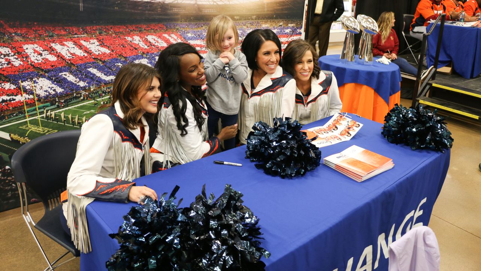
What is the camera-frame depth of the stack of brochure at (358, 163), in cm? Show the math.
Edges: (323, 160), (393, 165)
Actual size across the view ≈ 34.8 cm
Apparent size = sqrt((393 - 323)^2 + (165 - 160)^2) = 70 px
Focal length ≈ 350 px
Distance = focal length * actual size / apparent size = 350 * 34.8 / 70 = 174.0 cm
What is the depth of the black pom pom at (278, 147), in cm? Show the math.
Edges: (245, 151), (321, 151)
Actual size across the view ≈ 36.4 cm
Apparent size = 321 - 245 = 76 px
Distance = focal length * actual size / apparent size = 350 * 36.4 / 76 = 167.6 cm
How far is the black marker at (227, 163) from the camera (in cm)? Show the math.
Edges: (213, 161), (242, 165)
Actual size across the view ≈ 14.6 cm
Apparent size = sqrt((242 - 213)^2 + (165 - 161)^2) = 29 px
Distance = focal length * actual size / apparent size = 350 * 14.6 / 29 = 176.2 cm
